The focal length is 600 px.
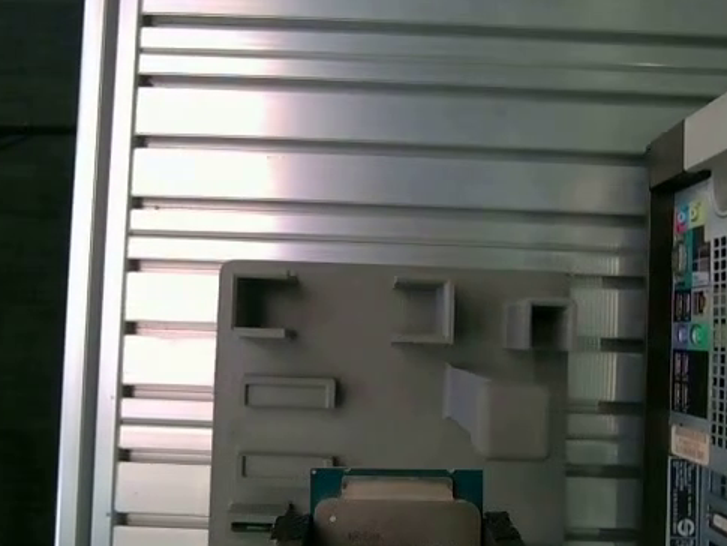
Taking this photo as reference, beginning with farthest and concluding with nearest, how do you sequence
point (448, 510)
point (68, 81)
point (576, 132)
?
point (68, 81), point (576, 132), point (448, 510)

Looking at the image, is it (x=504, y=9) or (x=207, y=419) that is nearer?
(x=207, y=419)

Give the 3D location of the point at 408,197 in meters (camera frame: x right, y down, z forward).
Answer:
(0.029, -0.048, 0.383)

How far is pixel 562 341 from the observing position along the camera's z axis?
337mm

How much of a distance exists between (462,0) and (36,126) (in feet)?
3.385

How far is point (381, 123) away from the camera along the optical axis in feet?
1.273

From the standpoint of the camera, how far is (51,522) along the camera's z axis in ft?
3.813

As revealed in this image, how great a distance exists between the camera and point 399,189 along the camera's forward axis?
0.384 metres

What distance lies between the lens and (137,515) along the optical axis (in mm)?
363

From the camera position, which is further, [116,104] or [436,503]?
[116,104]

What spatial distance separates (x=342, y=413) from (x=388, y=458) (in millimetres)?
40

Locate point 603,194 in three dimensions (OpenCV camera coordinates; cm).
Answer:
(15.4, -5.0, 38.5)

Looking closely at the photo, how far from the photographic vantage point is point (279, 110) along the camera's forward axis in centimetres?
38.8

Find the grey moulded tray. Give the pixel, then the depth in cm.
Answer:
(379,392), 36.4 cm

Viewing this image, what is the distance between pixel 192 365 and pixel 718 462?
0.995 feet

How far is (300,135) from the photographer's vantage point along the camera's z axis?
38.7 centimetres

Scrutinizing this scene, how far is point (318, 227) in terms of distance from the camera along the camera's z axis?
0.382 meters

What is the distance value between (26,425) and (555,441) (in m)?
1.171
